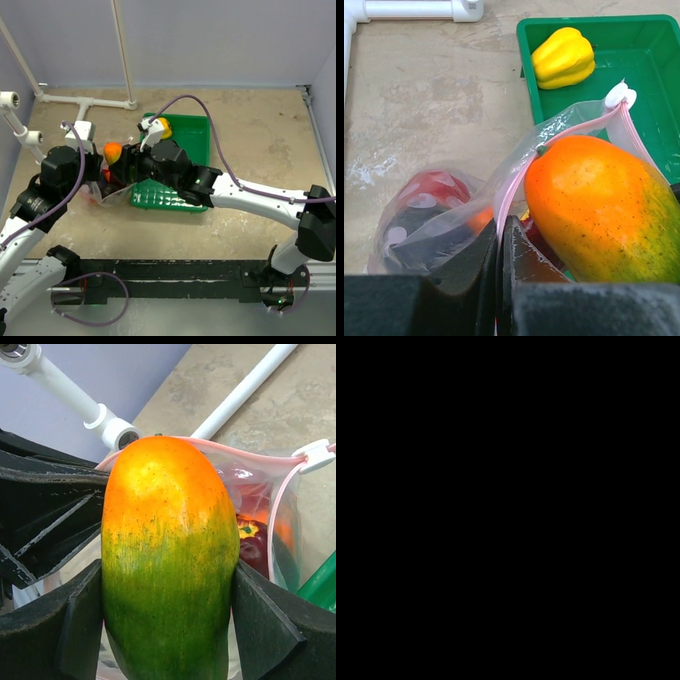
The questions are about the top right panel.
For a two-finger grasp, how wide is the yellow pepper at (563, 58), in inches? 3.3
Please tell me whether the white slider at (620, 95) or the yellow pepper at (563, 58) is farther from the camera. yellow pepper
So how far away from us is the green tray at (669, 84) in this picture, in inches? 18.3
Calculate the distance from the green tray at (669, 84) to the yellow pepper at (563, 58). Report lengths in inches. 7.3
